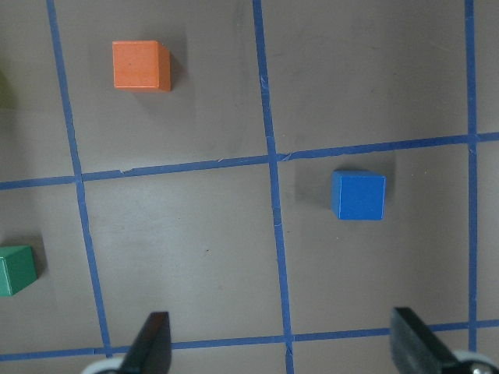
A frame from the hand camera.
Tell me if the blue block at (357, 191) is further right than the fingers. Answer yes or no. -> yes
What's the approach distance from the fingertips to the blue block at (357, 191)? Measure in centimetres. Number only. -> 23.8
